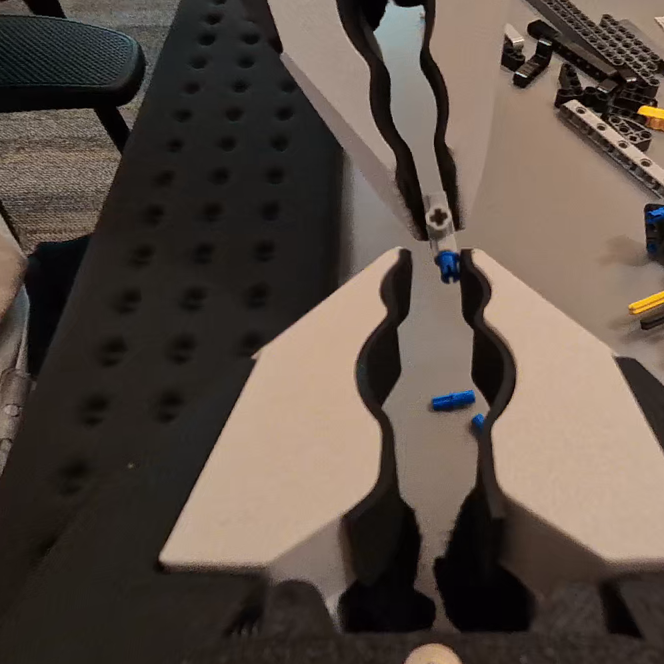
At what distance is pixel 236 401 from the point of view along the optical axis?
0.302 ft

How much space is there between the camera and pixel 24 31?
0.397 m

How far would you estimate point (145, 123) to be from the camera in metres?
0.273

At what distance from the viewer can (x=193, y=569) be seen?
0.227 ft

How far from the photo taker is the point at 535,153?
25.9 centimetres

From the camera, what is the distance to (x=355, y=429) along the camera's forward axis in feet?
0.271

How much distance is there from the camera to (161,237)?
0.231m
